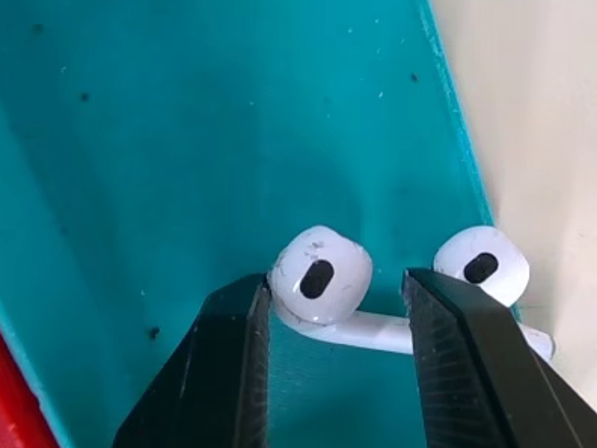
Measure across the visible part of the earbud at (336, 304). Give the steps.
Physical span ≈ 1.4 cm
Opposite edges: (294, 330), (368, 286)
Span in pixels = √((368 − 294)² + (330 − 286)²) = 86 px
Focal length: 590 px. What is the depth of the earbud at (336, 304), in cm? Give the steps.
Depth = focal length × physical span ÷ span in pixels = 590 × 1.4 ÷ 86 = 9.6 cm
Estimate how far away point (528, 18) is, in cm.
11.8
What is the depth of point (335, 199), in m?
0.114
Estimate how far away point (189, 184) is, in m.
0.106
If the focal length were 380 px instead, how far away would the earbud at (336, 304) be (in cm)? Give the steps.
Depth = focal length × physical span ÷ span in pixels = 380 × 1.4 ÷ 86 = 6.2 cm
